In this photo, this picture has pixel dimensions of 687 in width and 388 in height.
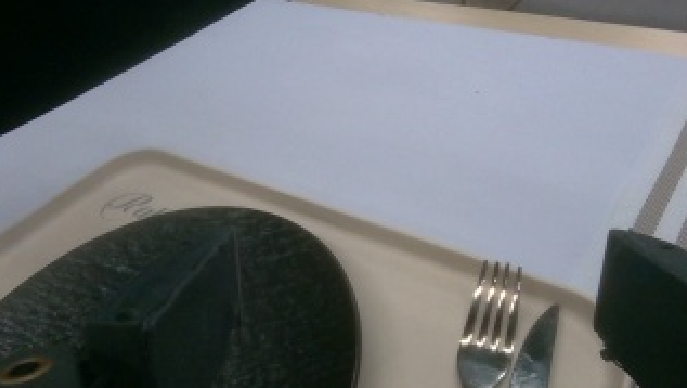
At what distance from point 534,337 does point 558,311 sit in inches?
0.76

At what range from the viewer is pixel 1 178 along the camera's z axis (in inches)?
15.80

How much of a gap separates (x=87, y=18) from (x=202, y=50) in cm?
35.2

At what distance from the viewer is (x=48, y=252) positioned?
0.320 meters

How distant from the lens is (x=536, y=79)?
38.3 centimetres

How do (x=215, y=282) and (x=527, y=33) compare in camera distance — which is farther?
(x=527, y=33)

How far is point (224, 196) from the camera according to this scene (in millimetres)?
335

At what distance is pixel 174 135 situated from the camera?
409 millimetres

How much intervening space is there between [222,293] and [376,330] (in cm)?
15.9

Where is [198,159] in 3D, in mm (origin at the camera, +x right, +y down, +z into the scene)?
(-113, -27, 378)

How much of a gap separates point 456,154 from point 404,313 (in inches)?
5.36

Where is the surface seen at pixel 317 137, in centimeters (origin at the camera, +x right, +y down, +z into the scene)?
(-1.9, -4.4, 37.3)

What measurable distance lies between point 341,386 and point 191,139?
26.9 centimetres

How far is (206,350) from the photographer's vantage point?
0.081m

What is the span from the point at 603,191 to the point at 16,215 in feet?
1.341

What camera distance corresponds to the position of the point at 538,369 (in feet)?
0.653

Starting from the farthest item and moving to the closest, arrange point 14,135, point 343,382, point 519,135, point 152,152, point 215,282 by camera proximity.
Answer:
point 14,135
point 152,152
point 519,135
point 343,382
point 215,282

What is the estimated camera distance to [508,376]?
20.4 cm

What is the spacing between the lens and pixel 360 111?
0.390 meters

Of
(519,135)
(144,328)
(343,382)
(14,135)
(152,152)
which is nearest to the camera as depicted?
(144,328)

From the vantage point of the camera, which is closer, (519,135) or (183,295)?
(183,295)

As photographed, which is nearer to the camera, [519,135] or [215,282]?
[215,282]

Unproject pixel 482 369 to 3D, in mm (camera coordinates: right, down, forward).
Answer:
(63, 80, 206)
